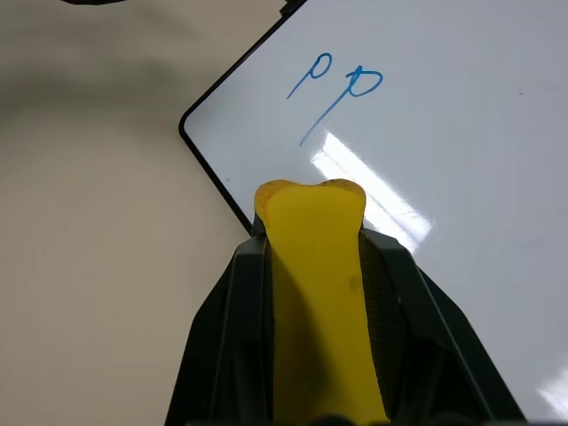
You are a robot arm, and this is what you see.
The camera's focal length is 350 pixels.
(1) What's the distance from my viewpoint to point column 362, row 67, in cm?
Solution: approximately 20.2 cm
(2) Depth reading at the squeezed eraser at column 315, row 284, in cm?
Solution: approximately 8.9 cm
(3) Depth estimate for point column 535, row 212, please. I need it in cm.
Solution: approximately 15.3 cm
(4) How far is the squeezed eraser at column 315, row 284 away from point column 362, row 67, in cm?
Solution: approximately 15.8 cm
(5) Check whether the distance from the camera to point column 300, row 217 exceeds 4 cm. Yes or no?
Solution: yes
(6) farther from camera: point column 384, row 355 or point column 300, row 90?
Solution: point column 300, row 90
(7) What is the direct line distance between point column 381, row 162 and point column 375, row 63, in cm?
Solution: approximately 6.2 cm
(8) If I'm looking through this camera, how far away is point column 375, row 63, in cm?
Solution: approximately 20.0 cm
